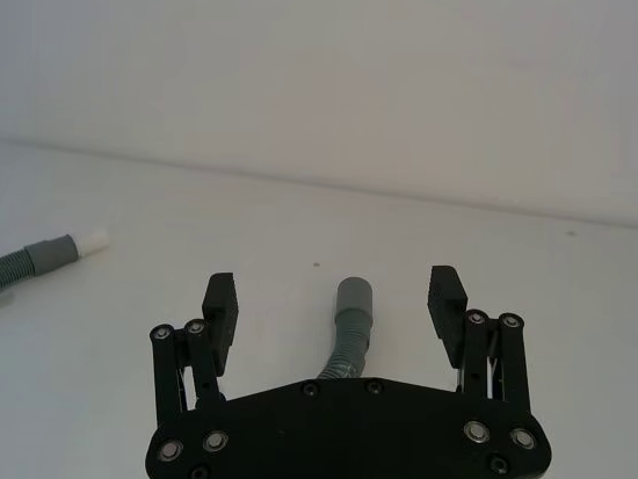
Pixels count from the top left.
Question: Distance of the spot at pixel x=470, y=49 from the lens?
Answer: ~384 millimetres

Question: Checking: how far is the spot at pixel x=451, y=96 from my camera right now?
Answer: ~412 millimetres

Question: Depth comparison between the spot at pixel x=44, y=459 and the spot at pixel x=596, y=126: which is farther?
Answer: the spot at pixel x=596, y=126

Question: Could you estimate how far the spot at pixel x=630, y=200 is from the camera?
Answer: ~403 millimetres

Question: What's the camera depth reading for the spot at pixel x=272, y=135?
Answer: ~500 millimetres

